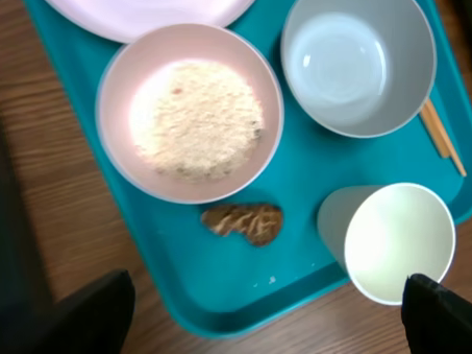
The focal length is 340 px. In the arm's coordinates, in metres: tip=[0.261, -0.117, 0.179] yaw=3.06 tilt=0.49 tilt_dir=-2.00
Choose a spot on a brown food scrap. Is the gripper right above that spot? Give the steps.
Brown food scrap: pixel (253, 219)
Spot straight below the gripper: (230, 213)
Gap right in the picture ≈ 0.016 m
Gap up in the picture ≈ -0.005 m
Picture right, in the arm's axes = (cos(yaw), sin(yaw)) = (cos(3.06), sin(3.06)) = (-0.997, 0.082)
Picture up, in the arm's axes = (-sin(yaw), cos(yaw)) = (-0.082, -0.997)
Move = gap right × picture right + gap up × picture up = 0.016 × (-0.997, 0.082) + (-0.005) × (-0.082, -0.997) = (-0.016, 0.006) m
Target = tip + move = (0.261, -0.117) + (-0.016, 0.006) = (0.245, -0.111) m
Distance to move = √((-0.016)² + 0.006²) = 0.017 m
Lined up (within 0.02 m)? 0.017 < 0.02, so yes
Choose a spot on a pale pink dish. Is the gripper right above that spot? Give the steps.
Pale pink dish: pixel (175, 44)
Spot straight below the gripper: (230, 213)
Gap right in the picture ≈ -0.040 m
Gap up in the picture ≈ 0.120 m
Picture right, in the arm's axes = (cos(yaw), sin(yaw)) = (cos(3.06), sin(3.06)) = (-0.997, 0.082)
Picture up, in the arm's axes = (-sin(yaw), cos(yaw)) = (-0.082, -0.997)
Move = gap right × picture right + gap up × picture up = -0.040 × (-0.997, 0.082) + 0.120 × (-0.082, -0.997) = (0.030, -0.123) m
Target = tip + move = (0.261, -0.117) + (0.030, -0.123) = (0.291, -0.240) m
Distance to move = √(0.030² + (-0.123)²) = 0.127 m
Lined up (within 0.02 m)? 0.127 ≥ 0.02, so no
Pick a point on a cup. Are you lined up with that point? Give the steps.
Cup: pixel (386, 225)
Spot straight below the gripper: (230, 213)
Gap right in the picture ≈ 0.112 m
Gap up in the picture ≈ -0.008 m
Picture right, in the arm's axes = (cos(yaw), sin(yaw)) = (cos(3.06), sin(3.06)) = (-0.997, 0.082)
Picture up, in the arm's axes = (-sin(yaw), cos(yaw)) = (-0.082, -0.997)
Move = gap right × picture right + gap up × picture up = 0.112 × (-0.997, 0.082) + (-0.008) × (-0.082, -0.997) = (-0.111, 0.017) m
Target = tip + move = (0.261, -0.117) + (-0.111, 0.017) = (0.150, -0.100) m
Distance to move = √((-0.111)² + 0.017²) = 0.112 m
Lined up (within 0.02 m)? 0.112 ≥ 0.02, so no
